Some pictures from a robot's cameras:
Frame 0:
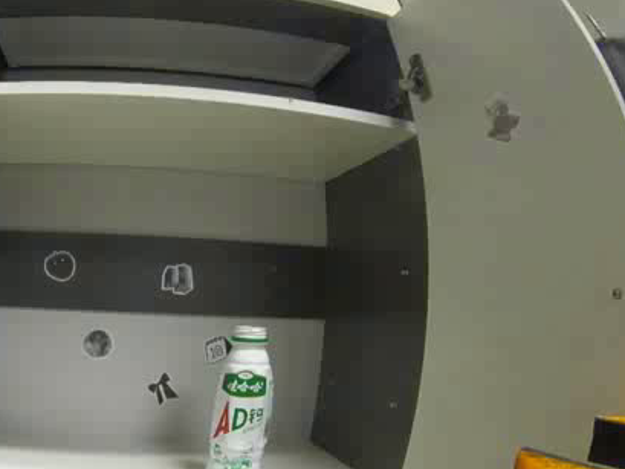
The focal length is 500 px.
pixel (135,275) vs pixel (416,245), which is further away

Pixel (135,275).

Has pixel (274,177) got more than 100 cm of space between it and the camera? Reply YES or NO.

NO.

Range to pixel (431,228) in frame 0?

52 cm.

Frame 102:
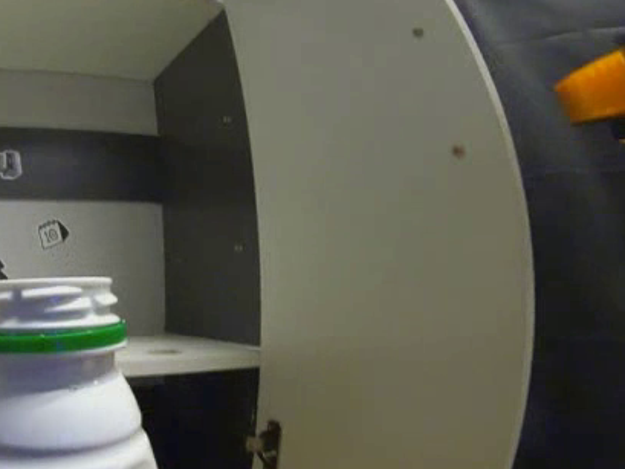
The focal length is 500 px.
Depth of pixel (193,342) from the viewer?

51 cm.

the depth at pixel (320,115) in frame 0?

52 cm.

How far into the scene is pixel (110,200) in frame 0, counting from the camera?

65 cm.

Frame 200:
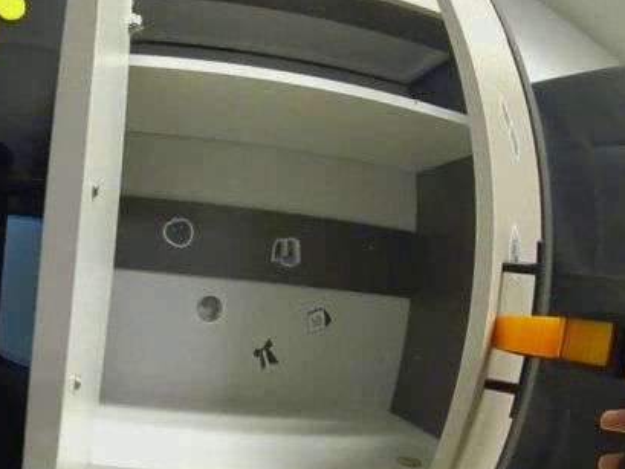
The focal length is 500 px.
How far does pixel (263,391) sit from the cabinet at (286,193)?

35 cm.

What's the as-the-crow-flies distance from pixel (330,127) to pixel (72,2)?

50 cm.

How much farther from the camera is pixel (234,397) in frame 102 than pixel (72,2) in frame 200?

28 cm.

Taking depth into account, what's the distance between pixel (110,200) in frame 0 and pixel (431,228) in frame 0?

44 cm.

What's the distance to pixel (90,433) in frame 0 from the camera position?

57 cm.

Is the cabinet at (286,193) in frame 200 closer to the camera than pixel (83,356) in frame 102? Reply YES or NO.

NO.

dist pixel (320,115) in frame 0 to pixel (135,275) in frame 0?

36 cm.

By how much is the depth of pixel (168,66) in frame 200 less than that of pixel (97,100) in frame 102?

20 cm.

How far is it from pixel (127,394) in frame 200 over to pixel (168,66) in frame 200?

52 cm.

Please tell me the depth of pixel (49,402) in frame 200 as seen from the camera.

16 cm.

